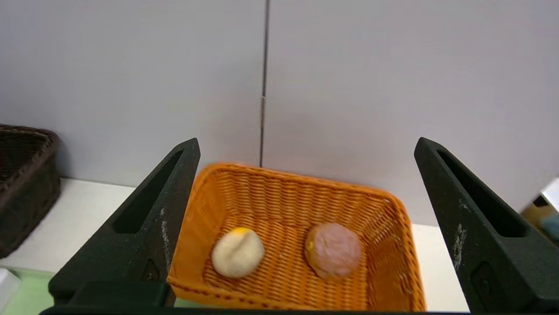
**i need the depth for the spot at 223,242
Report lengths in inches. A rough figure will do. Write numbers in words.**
fifteen inches

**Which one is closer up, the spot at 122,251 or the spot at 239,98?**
the spot at 122,251

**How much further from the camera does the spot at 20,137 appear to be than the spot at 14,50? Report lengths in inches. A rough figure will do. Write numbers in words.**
three inches

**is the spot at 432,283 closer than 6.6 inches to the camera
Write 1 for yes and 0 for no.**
0

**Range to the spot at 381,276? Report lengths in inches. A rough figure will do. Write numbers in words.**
fourteen inches

